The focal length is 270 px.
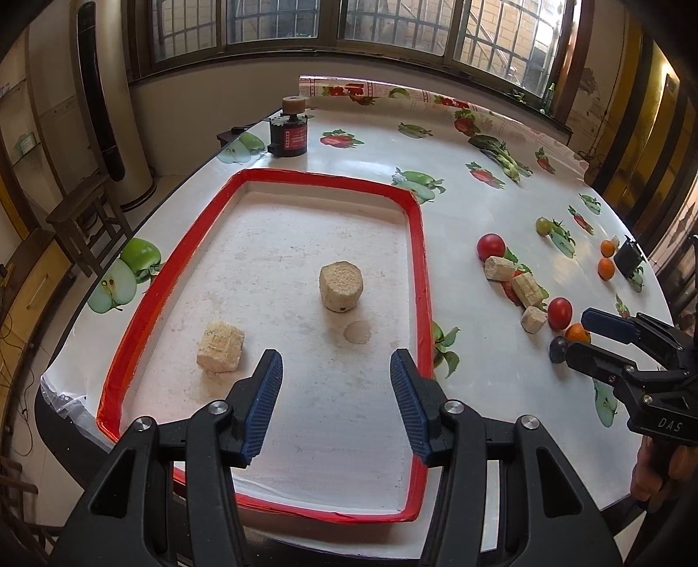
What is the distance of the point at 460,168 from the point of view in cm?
40.3

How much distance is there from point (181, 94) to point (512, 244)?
187.9cm

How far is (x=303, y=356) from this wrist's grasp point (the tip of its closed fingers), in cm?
6.0

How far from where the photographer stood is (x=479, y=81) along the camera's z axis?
92.6 centimetres

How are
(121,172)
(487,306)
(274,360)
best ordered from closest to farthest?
1. (274,360)
2. (487,306)
3. (121,172)

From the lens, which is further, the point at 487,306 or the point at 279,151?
the point at 279,151

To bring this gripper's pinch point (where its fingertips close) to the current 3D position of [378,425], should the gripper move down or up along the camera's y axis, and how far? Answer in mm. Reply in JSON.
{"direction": "down", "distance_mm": 57}

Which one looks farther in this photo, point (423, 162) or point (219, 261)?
point (423, 162)

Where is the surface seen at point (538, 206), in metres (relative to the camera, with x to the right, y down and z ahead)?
(0.372, -0.146, 0.371)

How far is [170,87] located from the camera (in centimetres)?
111.0

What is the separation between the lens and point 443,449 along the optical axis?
0.205 ft

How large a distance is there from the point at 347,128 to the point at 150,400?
531 mm

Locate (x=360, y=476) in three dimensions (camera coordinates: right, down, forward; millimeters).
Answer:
(16, 118, 137)

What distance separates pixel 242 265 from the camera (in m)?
0.23

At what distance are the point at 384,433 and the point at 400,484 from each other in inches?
1.50

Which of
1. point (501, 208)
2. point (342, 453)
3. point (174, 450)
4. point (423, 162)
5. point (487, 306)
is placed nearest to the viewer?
point (174, 450)

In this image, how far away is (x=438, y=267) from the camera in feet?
0.83

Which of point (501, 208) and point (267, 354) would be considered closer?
point (267, 354)

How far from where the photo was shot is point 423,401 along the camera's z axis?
0.08m

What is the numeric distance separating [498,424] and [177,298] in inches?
9.18

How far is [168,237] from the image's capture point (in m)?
0.24

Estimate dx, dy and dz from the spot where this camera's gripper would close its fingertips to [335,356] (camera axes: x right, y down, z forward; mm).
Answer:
(1, 15, 56)

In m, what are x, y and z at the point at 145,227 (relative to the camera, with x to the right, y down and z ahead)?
(-0.201, -0.062, 0.229)

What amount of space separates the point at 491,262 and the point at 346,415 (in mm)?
201

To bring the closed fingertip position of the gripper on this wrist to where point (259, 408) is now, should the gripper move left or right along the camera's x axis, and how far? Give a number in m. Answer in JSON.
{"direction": "left", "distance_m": 0.025}

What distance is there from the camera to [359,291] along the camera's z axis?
0.640 ft

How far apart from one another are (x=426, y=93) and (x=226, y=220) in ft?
1.69
